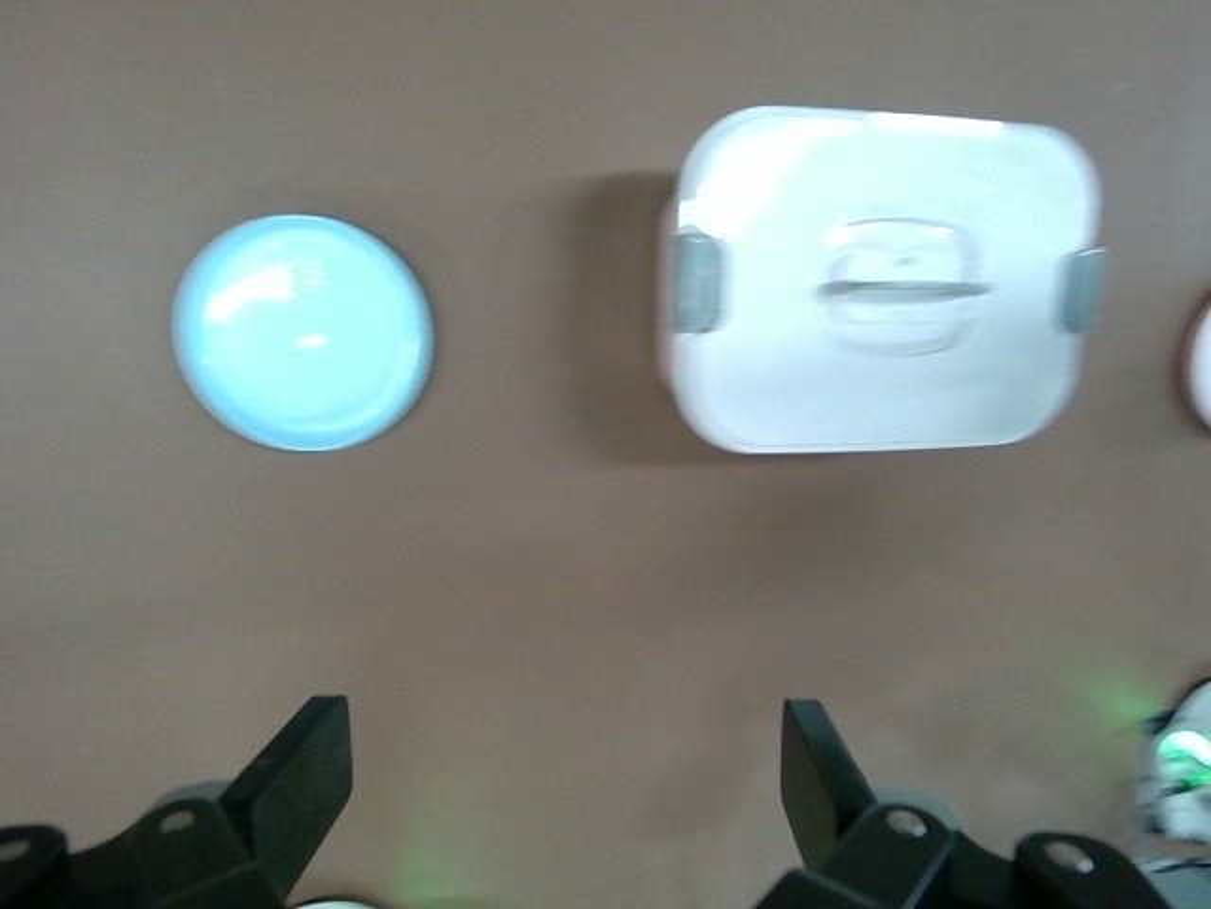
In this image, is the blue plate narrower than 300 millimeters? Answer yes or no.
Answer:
yes
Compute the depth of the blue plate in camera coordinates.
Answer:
589 millimeters
